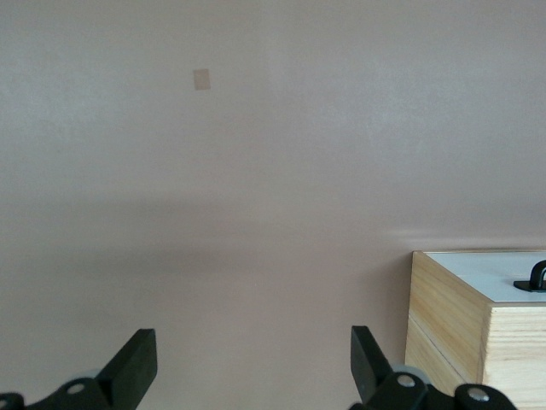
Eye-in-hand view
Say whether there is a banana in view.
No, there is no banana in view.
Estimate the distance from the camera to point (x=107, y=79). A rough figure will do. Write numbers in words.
Four hundred ninety-nine millimetres.
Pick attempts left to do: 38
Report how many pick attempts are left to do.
38 pick attempts
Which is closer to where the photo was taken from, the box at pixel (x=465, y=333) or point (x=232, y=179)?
The box at pixel (x=465, y=333).
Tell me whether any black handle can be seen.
Yes, at the right edge.
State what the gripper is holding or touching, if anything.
Nothing, it is empty.
